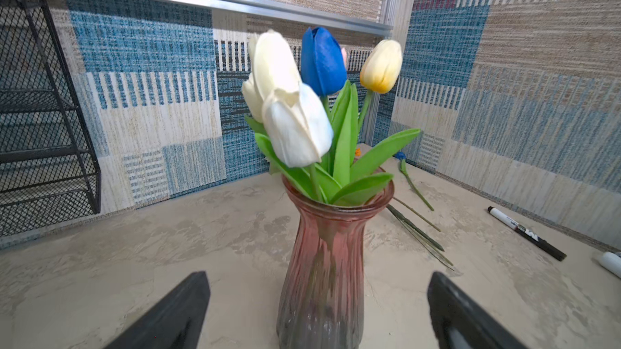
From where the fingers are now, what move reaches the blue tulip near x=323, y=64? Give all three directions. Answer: right: 0.3 cm, up: 6.9 cm, forward: 9.4 cm
